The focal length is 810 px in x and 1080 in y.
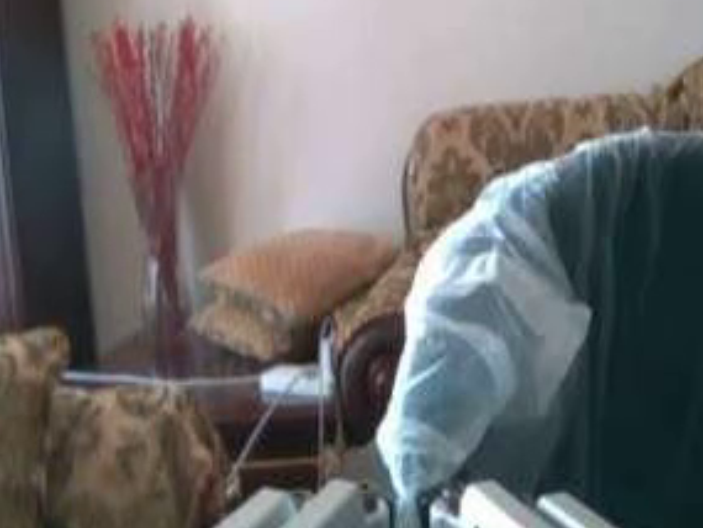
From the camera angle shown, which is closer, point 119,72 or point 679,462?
point 679,462

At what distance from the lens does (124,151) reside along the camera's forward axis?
8.021 ft

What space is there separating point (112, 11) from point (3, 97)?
0.471m

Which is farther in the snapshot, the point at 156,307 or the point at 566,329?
the point at 156,307

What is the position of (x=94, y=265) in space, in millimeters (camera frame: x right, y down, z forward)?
(-871, 0, 2725)

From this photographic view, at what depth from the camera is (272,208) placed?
8.512 feet

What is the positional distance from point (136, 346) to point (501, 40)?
129.8 centimetres

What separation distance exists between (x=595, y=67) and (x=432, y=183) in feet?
2.024

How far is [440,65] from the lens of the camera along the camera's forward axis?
2.466 metres

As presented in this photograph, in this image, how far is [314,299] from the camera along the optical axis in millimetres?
2029

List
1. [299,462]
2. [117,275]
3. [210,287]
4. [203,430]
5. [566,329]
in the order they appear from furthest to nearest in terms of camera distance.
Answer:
[117,275]
[210,287]
[299,462]
[203,430]
[566,329]

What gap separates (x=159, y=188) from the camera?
2.454 meters

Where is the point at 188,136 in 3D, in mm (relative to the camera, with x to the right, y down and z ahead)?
(-513, -303, 2514)

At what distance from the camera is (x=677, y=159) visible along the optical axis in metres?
0.239

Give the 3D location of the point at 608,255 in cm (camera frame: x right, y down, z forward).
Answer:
(7.6, -0.2, 23.5)

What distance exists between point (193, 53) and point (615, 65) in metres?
1.309

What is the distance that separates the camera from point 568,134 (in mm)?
2033

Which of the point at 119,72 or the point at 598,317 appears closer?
the point at 598,317

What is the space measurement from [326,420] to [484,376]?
5.157ft

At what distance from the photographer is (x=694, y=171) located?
0.238m

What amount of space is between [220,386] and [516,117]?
0.962m

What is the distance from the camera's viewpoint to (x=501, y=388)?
0.674ft

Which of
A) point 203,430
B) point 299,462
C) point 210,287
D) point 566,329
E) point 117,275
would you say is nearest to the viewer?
point 566,329
